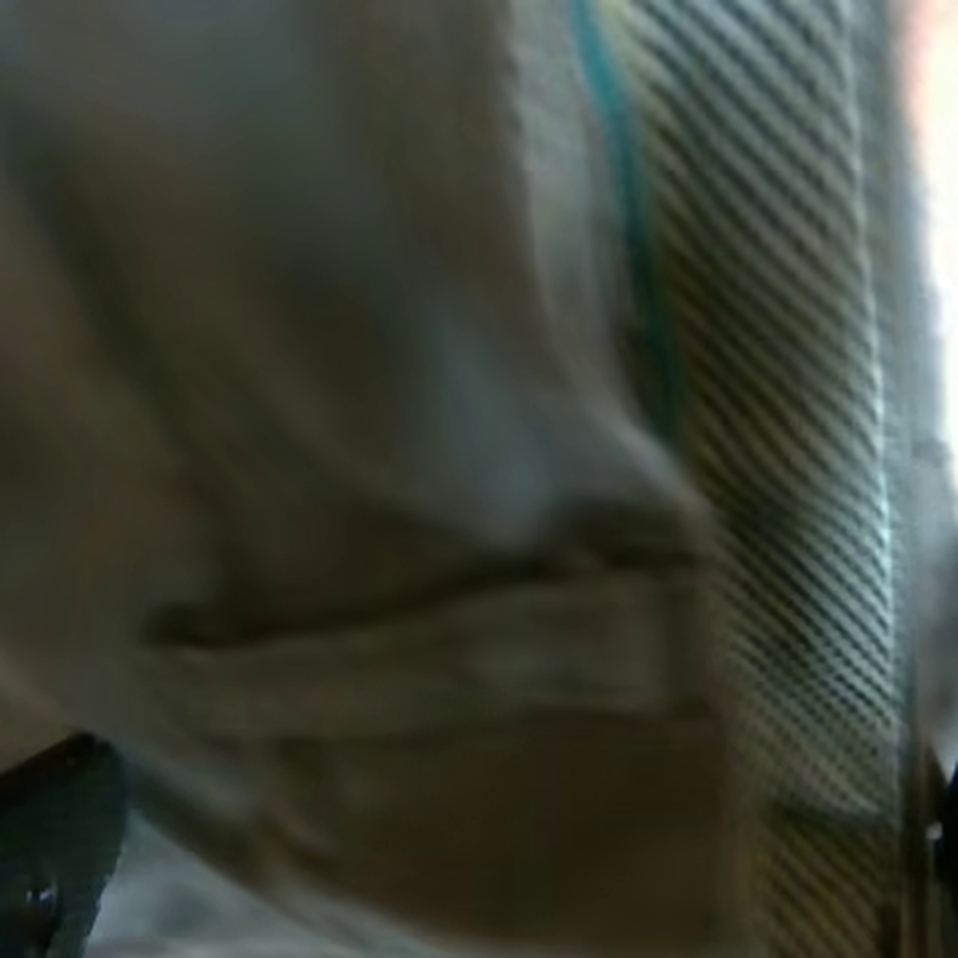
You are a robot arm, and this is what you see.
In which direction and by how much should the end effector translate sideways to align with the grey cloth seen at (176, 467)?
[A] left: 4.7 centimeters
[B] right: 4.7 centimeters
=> [A] left: 4.7 centimeters
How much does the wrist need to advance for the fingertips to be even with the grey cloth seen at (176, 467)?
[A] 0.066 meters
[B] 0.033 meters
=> [B] 0.033 meters
